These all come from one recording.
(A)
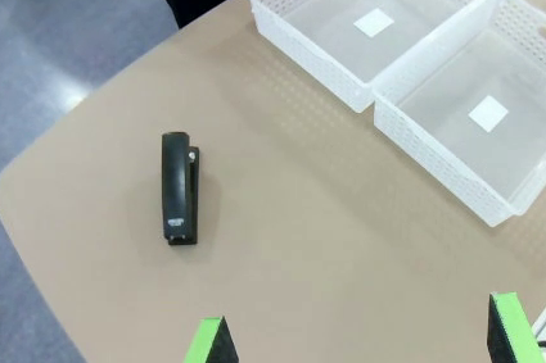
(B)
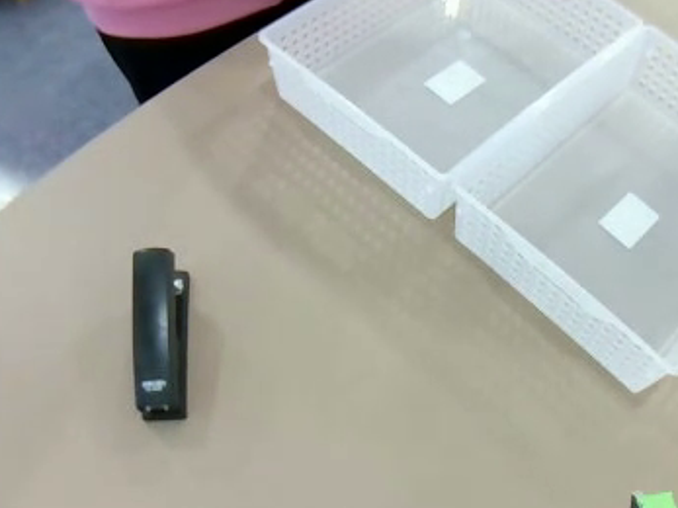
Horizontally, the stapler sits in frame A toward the left.
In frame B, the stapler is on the left.
